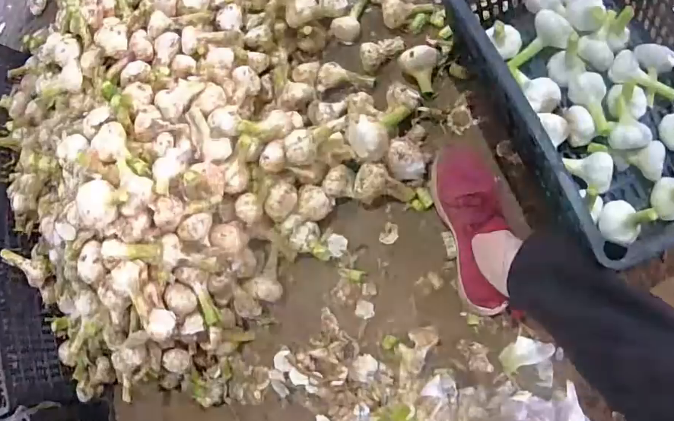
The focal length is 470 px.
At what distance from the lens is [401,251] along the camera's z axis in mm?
681

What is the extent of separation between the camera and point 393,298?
67.7 centimetres

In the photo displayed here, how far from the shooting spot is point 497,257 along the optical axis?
1.756 feet

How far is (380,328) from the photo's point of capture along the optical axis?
0.68 m

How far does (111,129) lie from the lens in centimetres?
60.2

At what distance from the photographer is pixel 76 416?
78.7 centimetres

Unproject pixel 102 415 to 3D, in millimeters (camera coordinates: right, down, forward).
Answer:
(-521, 400, 838)

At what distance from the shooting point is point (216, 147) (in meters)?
0.66

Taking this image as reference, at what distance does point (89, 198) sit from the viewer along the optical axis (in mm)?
564

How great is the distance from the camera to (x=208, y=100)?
2.175 feet

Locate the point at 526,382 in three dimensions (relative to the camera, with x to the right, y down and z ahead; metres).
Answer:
(0.259, 0.236, 0.578)
